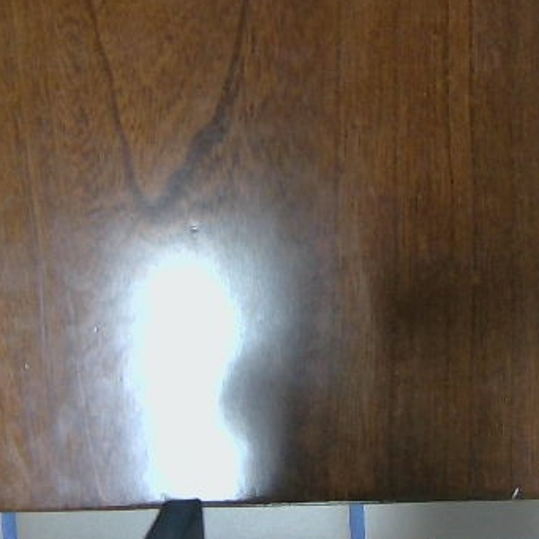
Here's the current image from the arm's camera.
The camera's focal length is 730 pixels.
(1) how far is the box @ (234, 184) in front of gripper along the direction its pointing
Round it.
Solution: Roughly 13 cm
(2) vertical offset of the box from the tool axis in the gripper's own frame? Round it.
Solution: Up 7 cm
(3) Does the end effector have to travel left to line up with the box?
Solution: Yes
